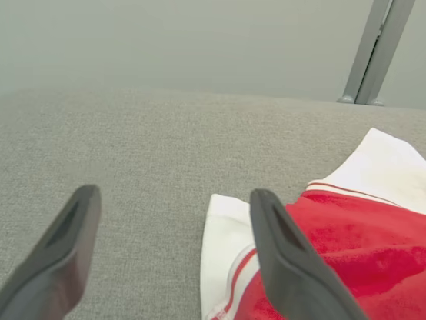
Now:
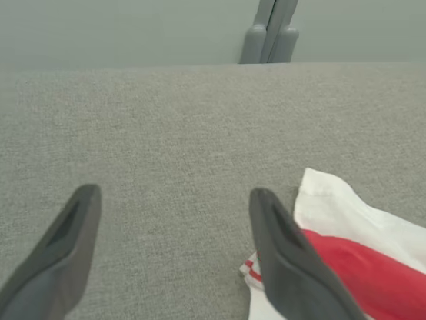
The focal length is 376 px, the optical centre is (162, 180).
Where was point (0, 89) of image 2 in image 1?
[146, 90]
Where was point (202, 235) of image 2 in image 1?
[269, 164]
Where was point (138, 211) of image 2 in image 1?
[227, 148]
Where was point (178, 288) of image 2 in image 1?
[248, 183]
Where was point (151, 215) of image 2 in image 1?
[236, 151]
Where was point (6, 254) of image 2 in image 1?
[143, 153]
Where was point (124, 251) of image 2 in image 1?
[215, 163]
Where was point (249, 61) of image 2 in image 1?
hidden
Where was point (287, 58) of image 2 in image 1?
hidden
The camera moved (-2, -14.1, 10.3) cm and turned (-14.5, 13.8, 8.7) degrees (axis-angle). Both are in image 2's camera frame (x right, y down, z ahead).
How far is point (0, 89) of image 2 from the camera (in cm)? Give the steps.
Same point in image 1: (146, 90)
Lens distortion: small
With the camera's turn undone = (146, 90) rotated by (14.5, -13.8, -8.7) degrees = (22, -15)
Parallax in y = -15 - 89 = -104 px
Pixels from centre = -15 - 180 = -195 px
Depth = (focal length × move down - pixels from centre × move ahead) / parallax = (376 × (-14.1) - (-195) × 10.3) / (-104) = (-5301.6 - (-2008.5)) / (-104) = -3293.1 / (-104) = 31.7 cm
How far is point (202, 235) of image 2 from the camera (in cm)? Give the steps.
Same point in image 1: (269, 164)
Lens distortion: small
With the camera's turn undone = (269, 164) rotated by (14.5, -13.8, -8.7) degrees = (167, 58)
Parallax in y = 58 - 235 = -177 px
Pixels from centre = 58 - 180 = -122 px
Depth = (focal length × move down - pixels from centre × move ahead) / parallax = (376 × (-14.1) - (-122) × 10.3) / (-177) = (-5301.6 - (-1256.6)) / (-177) = -4045 / (-177) = 22.9 cm
